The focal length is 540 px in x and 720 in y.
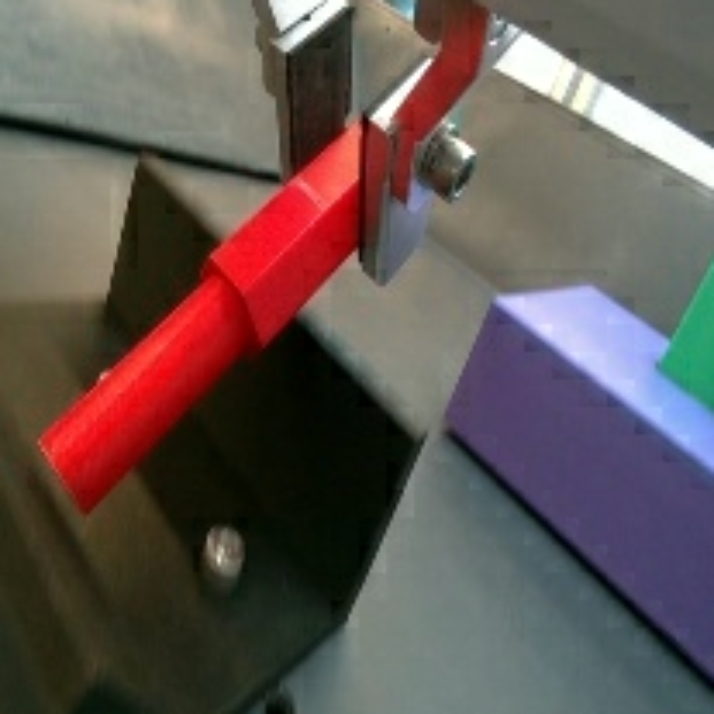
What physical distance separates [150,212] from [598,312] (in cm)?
28.3

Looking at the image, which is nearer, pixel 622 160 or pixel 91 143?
pixel 91 143

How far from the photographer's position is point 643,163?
1.588 ft

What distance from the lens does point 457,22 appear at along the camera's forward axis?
0.346ft

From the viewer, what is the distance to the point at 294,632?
12.6cm

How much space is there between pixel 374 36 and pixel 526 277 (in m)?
0.273

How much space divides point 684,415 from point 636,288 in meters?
0.275

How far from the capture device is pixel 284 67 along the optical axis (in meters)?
0.123

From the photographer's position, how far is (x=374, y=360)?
0.920 feet

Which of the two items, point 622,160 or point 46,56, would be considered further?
point 622,160

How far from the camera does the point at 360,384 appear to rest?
13.1 centimetres

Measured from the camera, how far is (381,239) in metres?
0.132

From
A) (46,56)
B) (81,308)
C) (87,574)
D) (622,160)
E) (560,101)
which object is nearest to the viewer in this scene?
(87,574)

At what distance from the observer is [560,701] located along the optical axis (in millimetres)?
165

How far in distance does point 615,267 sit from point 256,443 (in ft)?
1.435

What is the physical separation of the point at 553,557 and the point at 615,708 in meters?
0.054

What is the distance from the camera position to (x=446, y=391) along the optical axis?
29.5 cm

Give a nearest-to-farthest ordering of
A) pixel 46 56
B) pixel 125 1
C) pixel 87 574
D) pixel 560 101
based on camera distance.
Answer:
1. pixel 87 574
2. pixel 46 56
3. pixel 125 1
4. pixel 560 101

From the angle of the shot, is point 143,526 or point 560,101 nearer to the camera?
point 143,526

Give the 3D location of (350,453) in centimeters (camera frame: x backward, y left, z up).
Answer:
(-13.5, 0.2, -1.8)

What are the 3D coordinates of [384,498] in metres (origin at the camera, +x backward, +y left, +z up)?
(-0.131, -0.006, -0.025)

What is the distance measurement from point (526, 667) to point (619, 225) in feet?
1.331

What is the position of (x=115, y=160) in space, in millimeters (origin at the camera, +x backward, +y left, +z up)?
(-311, 145, 89)
